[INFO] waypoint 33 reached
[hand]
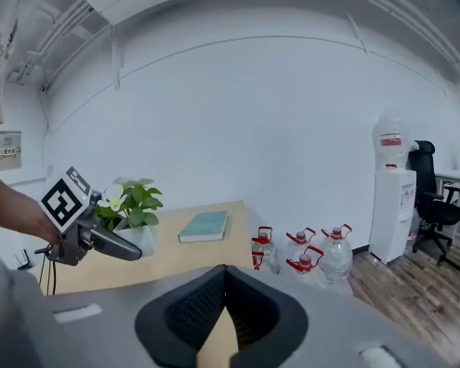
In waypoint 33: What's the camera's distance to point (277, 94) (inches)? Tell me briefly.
Close to 37.4 inches.
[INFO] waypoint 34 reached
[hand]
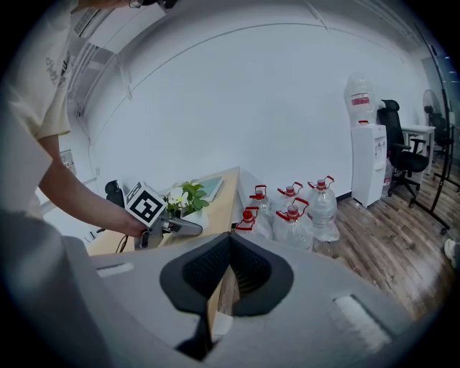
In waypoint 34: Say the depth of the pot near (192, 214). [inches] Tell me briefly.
Looks like 10.7 inches.
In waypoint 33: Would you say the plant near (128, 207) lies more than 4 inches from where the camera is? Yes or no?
Yes.
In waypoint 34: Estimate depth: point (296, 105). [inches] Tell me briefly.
It's roughly 29.0 inches from the lens.
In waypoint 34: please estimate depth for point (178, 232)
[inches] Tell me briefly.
Around 9.5 inches.
